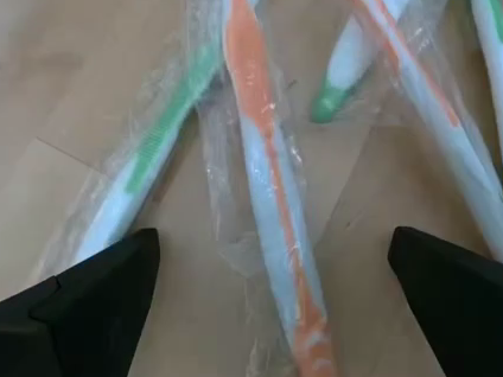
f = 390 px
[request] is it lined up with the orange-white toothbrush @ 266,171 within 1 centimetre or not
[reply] No
